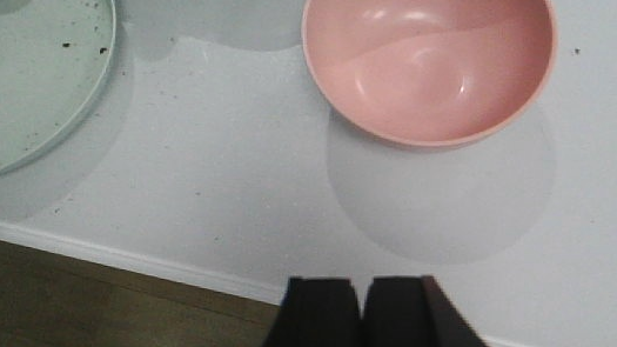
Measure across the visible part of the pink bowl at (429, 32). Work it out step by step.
True span ≈ 13.5 cm
Edges: (302, 35), (555, 35)
Apparent span = 555 - 302 = 253 px
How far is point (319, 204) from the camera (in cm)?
33.8
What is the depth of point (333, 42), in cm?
32.6
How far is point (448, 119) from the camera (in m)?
0.332
